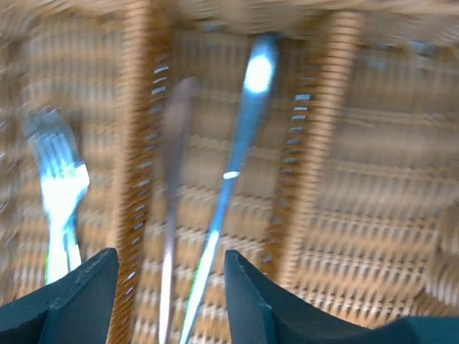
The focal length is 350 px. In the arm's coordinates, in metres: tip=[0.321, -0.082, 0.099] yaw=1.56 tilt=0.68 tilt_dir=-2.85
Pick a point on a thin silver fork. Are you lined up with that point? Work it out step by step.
Thin silver fork: at (64, 178)
Spot straight below the gripper: (204, 216)
Gap right in the picture ≈ -0.089 m
Gap up in the picture ≈ 0.022 m
Picture right, in the arm's axes = (cos(yaw), sin(yaw)) = (cos(1.56), sin(1.56)) = (0.011, 1.000)
Picture up, in the arm's axes = (-sin(yaw), cos(yaw)) = (-1.000, 0.011)
Move = gap right · picture right + gap up · picture up = -0.089 · (0.011, 1.000) + 0.022 · (-1.000, 0.011) = (-0.023, -0.089) m
Target = tip + move = (0.321, -0.082) + (-0.023, -0.089) = (0.298, -0.171) m
Distance to move = √((-0.023)² + (-0.089)²) = 0.092 m
Lined up (within 0.02 m)? 0.092 ≥ 0.02, so no
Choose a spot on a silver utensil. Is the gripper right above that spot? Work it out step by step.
Silver utensil: at (176, 124)
Spot straight below the gripper: (204, 216)
Gap right in the picture ≈ -0.017 m
Gap up in the picture ≈ 0.057 m
Picture right, in the arm's axes = (cos(yaw), sin(yaw)) = (cos(1.56), sin(1.56)) = (0.011, 1.000)
Picture up, in the arm's axes = (-sin(yaw), cos(yaw)) = (-1.000, 0.011)
Move = gap right · picture right + gap up · picture up = -0.017 · (0.011, 1.000) + 0.057 · (-1.000, 0.011) = (-0.057, -0.016) m
Target = tip + move = (0.321, -0.082) + (-0.057, -0.016) = (0.264, -0.098) m
Distance to move = √((-0.057)² + (-0.016)²) = 0.059 m
Lined up (within 0.02 m)? 0.059 ≥ 0.02, so no
